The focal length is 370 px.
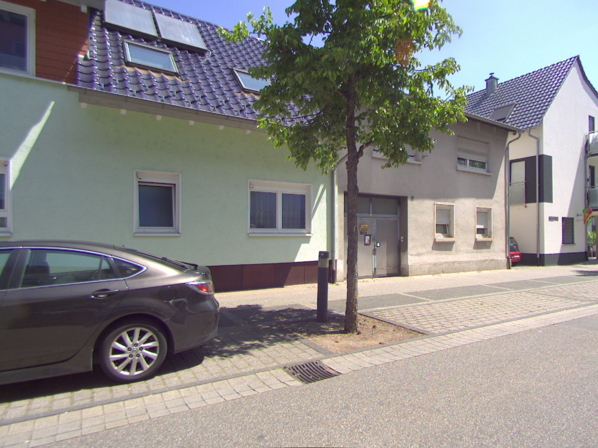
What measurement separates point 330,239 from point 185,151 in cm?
473

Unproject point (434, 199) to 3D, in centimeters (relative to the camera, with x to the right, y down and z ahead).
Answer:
(516, -89, 1380)

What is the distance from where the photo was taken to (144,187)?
8822 millimetres

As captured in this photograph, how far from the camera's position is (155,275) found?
411 cm

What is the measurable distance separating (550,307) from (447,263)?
21.8 feet

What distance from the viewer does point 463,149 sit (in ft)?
48.9

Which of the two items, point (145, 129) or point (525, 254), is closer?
point (145, 129)

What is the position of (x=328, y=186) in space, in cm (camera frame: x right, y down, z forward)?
(90, -110, 1112)

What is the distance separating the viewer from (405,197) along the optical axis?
513 inches

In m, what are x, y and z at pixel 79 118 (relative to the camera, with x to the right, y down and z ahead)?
(-4.64, -2.14, 8.00)

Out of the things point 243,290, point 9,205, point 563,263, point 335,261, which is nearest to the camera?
point 9,205

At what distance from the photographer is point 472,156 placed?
15.3 metres

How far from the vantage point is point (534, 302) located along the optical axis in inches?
309

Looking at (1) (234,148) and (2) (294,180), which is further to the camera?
(2) (294,180)

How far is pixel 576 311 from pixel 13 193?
37.2ft

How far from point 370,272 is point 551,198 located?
1247cm

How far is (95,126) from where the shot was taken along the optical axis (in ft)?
26.3

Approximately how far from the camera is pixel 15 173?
733 centimetres

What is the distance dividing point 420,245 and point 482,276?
230 centimetres

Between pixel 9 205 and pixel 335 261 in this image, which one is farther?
pixel 335 261

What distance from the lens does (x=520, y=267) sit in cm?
1543

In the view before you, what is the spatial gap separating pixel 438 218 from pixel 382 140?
871cm

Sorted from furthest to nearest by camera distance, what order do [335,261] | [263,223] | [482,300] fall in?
[335,261] → [263,223] → [482,300]
